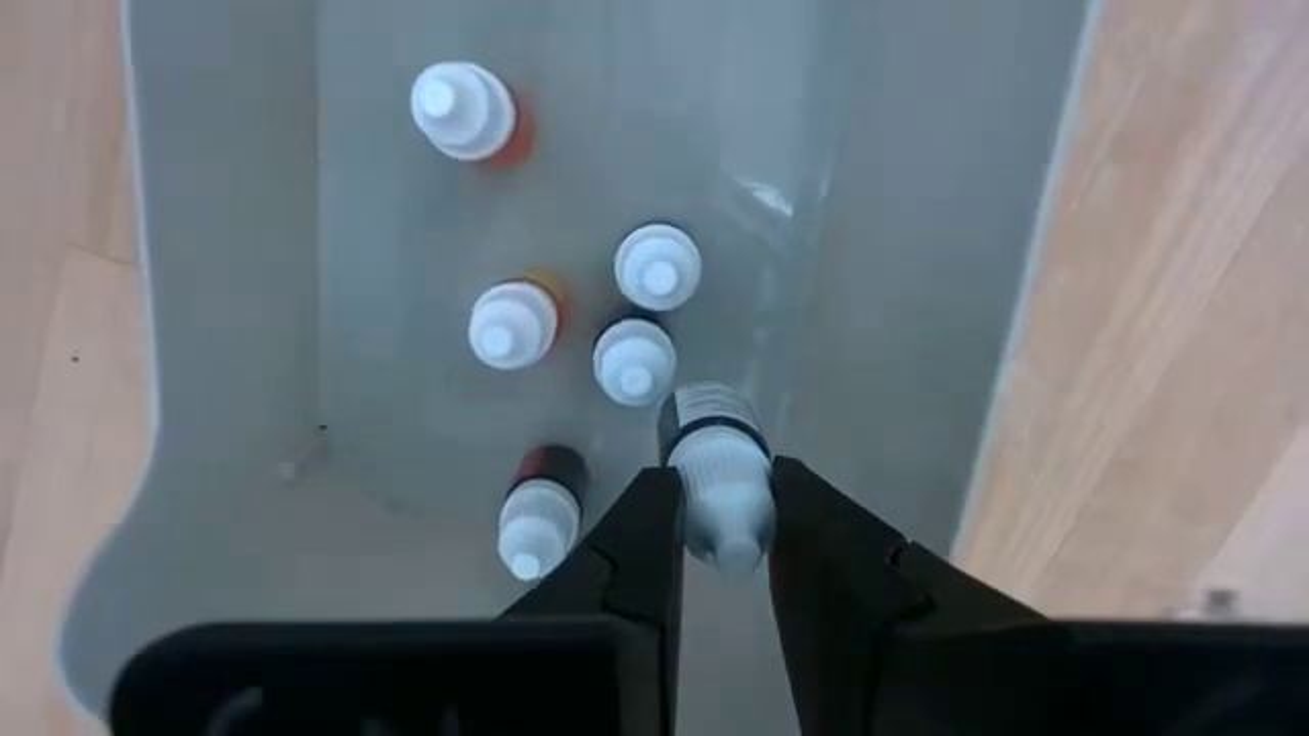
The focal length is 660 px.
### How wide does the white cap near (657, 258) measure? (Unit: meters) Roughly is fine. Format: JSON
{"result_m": 0.02}

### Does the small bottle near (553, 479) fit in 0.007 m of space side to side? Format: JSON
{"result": false}

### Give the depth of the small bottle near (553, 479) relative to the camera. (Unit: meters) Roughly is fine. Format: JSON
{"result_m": 0.16}

